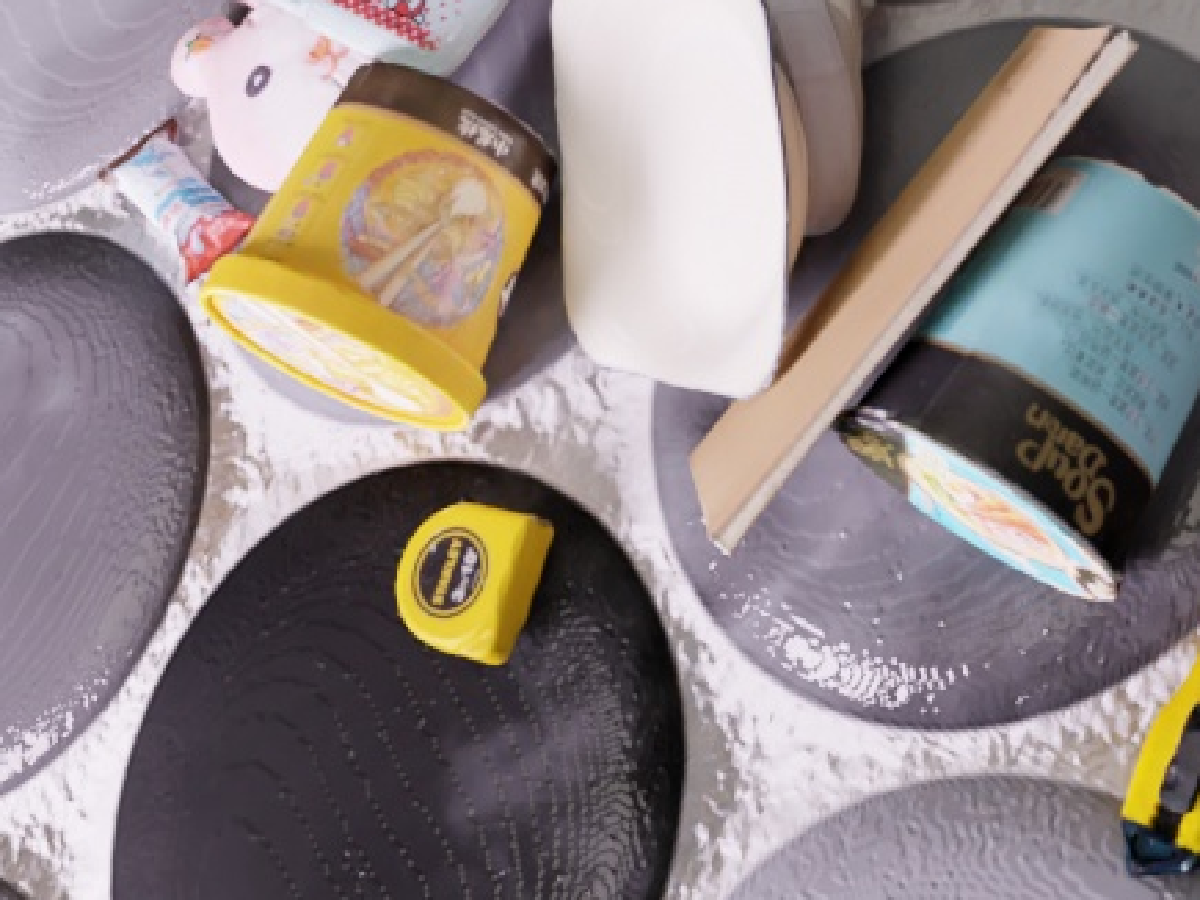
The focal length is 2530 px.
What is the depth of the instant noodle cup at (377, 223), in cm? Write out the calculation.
Opposite edges: (472, 92), (312, 388)
Physical size: about 13.4 cm
Apparent size = sqrt((472 - 312)^2 + (388 - 92)^2) = 336 px
Depth = focal length * physical size / apparent size = 2530 * 13.4 / 336 = 100.9 cm
